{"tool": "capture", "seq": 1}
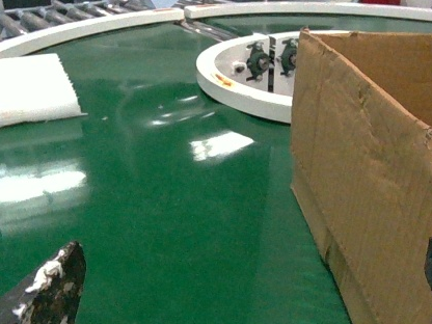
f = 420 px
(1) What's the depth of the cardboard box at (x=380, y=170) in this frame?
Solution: around 26.9cm
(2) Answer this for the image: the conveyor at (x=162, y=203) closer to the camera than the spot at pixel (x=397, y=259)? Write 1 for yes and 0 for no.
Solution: 0
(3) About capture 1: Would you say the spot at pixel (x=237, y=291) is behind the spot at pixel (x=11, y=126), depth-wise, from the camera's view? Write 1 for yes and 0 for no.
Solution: 0
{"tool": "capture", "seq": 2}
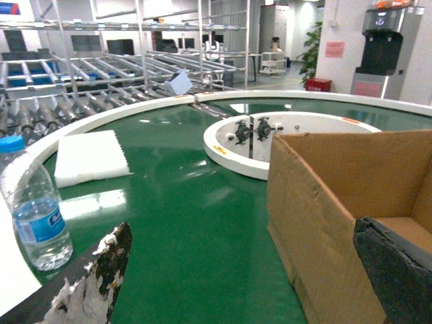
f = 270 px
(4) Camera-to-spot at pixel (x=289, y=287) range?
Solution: around 40.9cm
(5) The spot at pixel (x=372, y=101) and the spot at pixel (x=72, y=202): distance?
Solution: around 147.9cm
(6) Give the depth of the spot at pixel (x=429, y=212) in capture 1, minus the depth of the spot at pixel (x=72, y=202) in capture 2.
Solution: -40.9cm
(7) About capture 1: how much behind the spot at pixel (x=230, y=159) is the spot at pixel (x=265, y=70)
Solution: around 45.5cm
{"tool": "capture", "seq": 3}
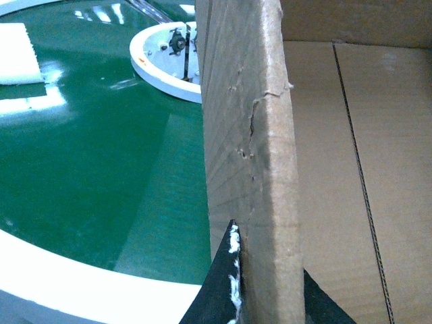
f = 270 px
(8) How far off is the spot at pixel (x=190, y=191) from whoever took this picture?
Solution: around 52.0cm
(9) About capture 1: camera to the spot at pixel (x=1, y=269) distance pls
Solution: around 41.4cm
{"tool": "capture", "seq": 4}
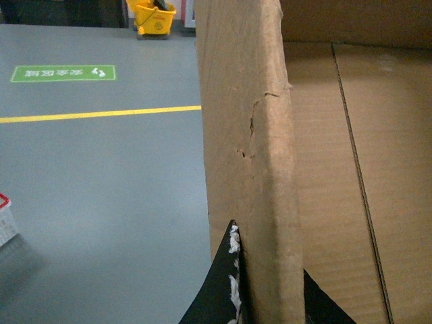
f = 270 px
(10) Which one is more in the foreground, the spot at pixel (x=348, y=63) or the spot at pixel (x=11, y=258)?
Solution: the spot at pixel (x=348, y=63)
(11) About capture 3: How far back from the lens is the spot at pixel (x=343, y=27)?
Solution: around 28.2cm
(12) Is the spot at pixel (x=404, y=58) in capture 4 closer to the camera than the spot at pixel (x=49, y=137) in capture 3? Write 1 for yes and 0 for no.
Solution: 1
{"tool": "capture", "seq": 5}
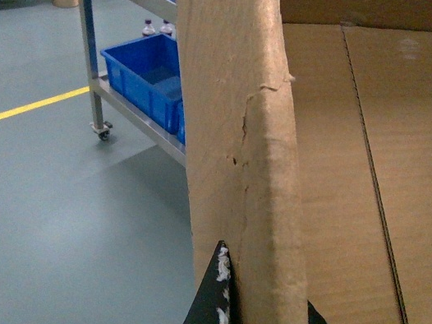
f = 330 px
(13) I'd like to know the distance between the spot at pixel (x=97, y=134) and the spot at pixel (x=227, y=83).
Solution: around 188.8cm
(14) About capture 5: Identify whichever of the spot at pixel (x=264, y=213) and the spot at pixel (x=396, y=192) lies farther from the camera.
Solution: the spot at pixel (x=396, y=192)
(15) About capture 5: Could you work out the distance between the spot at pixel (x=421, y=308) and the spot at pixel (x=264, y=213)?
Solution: around 25.6cm
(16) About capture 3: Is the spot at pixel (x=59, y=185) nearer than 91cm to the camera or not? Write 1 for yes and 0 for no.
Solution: 1
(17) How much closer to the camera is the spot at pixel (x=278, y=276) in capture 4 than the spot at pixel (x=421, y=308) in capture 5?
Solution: 18.3cm
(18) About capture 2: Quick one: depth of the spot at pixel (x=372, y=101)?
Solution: around 145.9cm
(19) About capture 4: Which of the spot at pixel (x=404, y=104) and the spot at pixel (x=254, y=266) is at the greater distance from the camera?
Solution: the spot at pixel (x=404, y=104)
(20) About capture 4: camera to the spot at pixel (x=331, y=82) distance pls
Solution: around 29.3cm
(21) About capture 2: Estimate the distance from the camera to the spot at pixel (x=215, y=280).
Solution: around 42.3cm
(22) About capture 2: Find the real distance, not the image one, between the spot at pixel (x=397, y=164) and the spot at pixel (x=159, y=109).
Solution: around 111.4cm
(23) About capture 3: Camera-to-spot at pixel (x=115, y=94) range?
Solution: around 71.2cm
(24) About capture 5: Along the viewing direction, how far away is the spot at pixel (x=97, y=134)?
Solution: around 184.9cm
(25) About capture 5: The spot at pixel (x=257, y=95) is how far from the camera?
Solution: around 6.4cm
